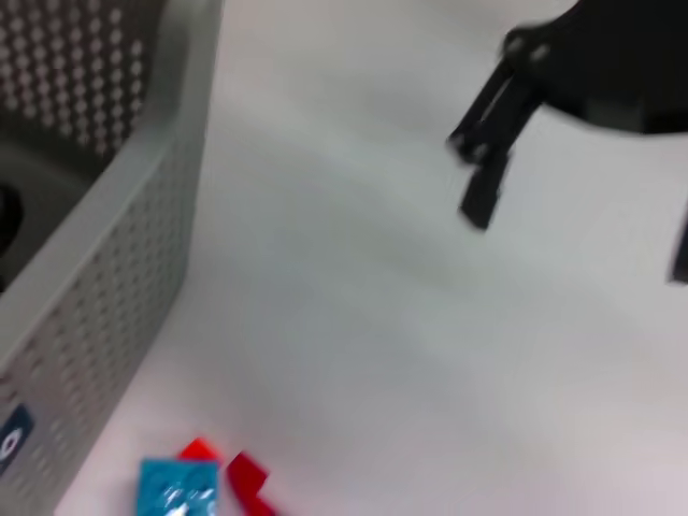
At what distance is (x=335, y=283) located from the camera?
0.352 m

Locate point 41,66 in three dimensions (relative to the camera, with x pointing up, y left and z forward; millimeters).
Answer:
(89, 133, 298)

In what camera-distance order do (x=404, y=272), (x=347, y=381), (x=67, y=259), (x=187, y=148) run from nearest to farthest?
(x=67, y=259)
(x=187, y=148)
(x=347, y=381)
(x=404, y=272)

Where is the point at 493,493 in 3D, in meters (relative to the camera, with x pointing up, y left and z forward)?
(-0.108, -0.073, 0.307)

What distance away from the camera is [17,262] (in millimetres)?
311

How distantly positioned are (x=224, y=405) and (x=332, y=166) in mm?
167

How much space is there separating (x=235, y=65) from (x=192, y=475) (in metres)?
0.274

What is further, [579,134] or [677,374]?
[579,134]

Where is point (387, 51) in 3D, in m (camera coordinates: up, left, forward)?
(0.154, -0.037, 0.480)

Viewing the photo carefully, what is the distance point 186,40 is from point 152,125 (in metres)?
0.025

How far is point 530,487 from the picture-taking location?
312mm

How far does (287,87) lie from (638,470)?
0.993 ft

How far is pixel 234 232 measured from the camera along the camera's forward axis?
0.355 m

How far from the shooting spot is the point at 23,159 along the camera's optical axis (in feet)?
1.120

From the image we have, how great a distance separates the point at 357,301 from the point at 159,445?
12.3 cm

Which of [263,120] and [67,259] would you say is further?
[263,120]

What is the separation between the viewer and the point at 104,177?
167 mm

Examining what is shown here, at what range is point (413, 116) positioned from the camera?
444 mm

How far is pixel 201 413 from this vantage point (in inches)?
11.63

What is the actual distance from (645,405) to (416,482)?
5.58 inches

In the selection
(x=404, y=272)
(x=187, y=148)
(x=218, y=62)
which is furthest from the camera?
(x=218, y=62)

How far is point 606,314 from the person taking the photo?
384 millimetres

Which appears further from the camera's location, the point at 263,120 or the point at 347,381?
the point at 263,120
